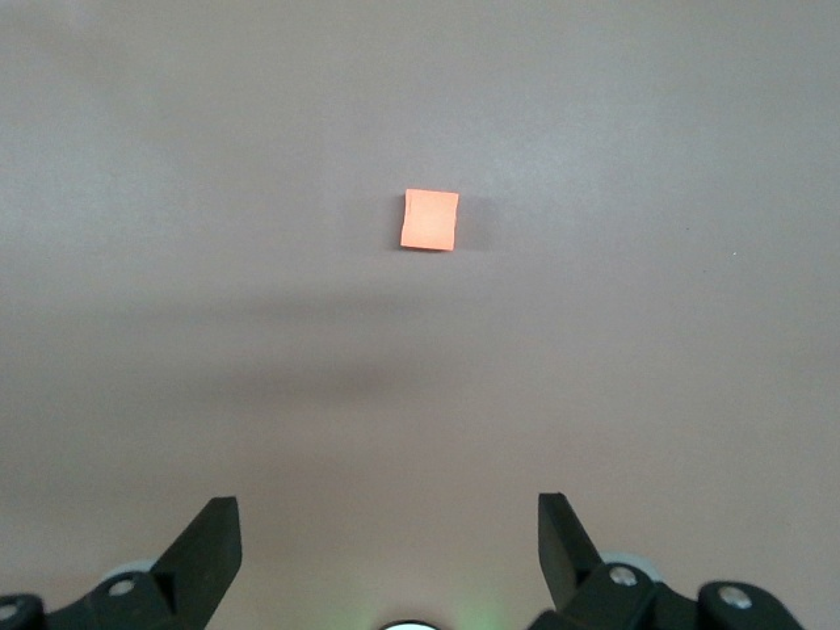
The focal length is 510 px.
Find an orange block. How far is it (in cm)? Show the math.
Pixel: (429, 219)
Edges: (425, 251), (431, 190)
Size in the image = sqrt((431 - 425)**2 + (251 - 190)**2) = 61 px
Real size ~ 6.9 cm
Distance = focal length * real size / size in the image = 510 * 6.9 / 61 = 57.7 cm
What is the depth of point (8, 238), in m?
0.651
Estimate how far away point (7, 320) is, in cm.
67.2
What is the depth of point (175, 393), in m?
0.682
